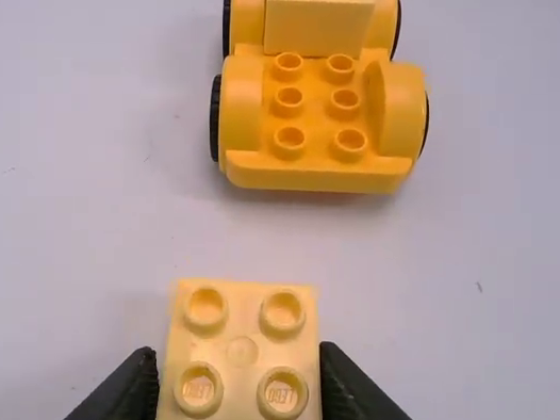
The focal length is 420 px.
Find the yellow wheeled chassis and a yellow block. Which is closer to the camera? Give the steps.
Yellow wheeled chassis: at (315, 176), depth ~ 11.3 cm
Yellow block: at (243, 352), depth ~ 8.5 cm
Depths: 8.5 < 11.3
Closer: yellow block
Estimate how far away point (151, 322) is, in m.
0.110
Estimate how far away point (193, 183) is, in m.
0.134
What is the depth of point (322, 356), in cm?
8.5
